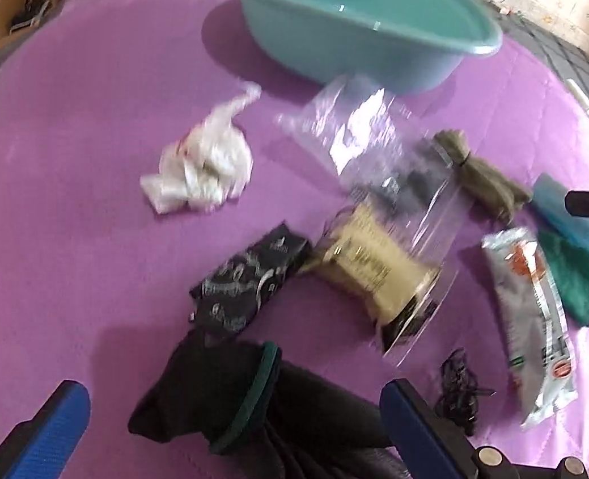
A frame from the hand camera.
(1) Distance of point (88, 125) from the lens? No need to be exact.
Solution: about 24cm
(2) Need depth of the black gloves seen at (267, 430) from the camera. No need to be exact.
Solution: about 14cm
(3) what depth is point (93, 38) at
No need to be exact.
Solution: about 30cm
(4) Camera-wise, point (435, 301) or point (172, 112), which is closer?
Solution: point (435, 301)
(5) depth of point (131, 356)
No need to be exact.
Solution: about 17cm
